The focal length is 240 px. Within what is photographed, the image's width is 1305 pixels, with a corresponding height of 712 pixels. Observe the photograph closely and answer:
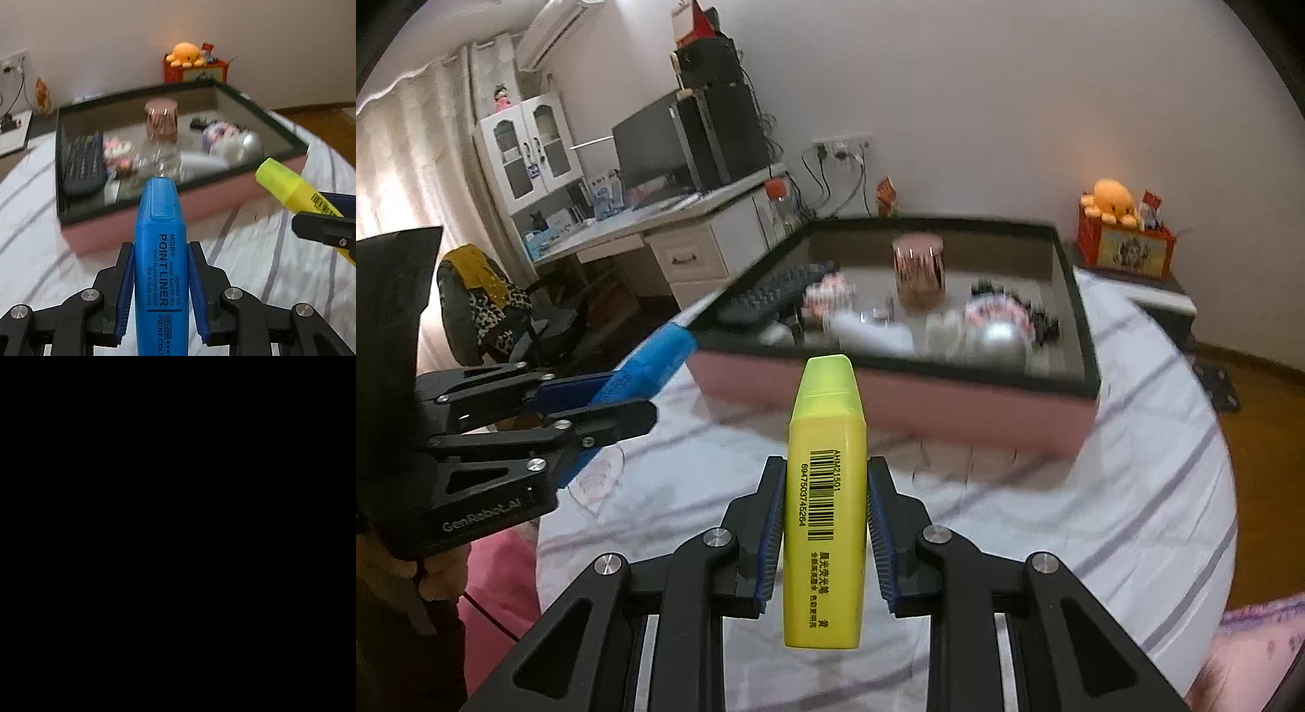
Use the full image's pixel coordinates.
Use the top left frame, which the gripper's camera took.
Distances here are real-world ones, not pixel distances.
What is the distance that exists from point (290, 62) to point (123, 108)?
5.956 feet

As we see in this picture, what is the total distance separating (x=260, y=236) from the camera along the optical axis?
22.8 centimetres

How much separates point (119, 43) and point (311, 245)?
4.191 ft

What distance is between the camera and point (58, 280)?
0.186 metres

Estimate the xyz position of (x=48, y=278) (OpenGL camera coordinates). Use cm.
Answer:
(-12.2, -9.4, -18.6)

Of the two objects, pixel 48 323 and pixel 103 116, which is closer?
pixel 48 323

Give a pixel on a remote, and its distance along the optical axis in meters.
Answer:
(83,162), 0.250 meters

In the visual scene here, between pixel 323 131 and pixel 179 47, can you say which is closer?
pixel 179 47

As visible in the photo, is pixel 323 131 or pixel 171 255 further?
pixel 323 131

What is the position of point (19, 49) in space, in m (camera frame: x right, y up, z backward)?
(-0.782, 0.672, -0.878)

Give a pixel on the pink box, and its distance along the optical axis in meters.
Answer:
[103,232], 0.199 meters

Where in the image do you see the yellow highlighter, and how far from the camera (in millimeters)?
[288, 185], 145 millimeters

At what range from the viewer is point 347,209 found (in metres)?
0.139

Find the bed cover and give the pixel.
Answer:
(41, 266)

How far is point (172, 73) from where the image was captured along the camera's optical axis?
1.197 m

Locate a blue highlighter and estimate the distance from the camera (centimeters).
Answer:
(160, 274), 10.1 centimeters

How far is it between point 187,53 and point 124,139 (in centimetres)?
95.8

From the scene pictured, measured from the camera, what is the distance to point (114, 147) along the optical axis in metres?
0.290

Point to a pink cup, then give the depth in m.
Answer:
[160,122], 0.317 m

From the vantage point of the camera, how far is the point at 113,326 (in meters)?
0.064

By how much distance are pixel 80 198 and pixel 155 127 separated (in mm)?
156

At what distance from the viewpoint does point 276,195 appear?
0.499ft

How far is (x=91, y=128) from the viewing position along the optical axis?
14.18 inches
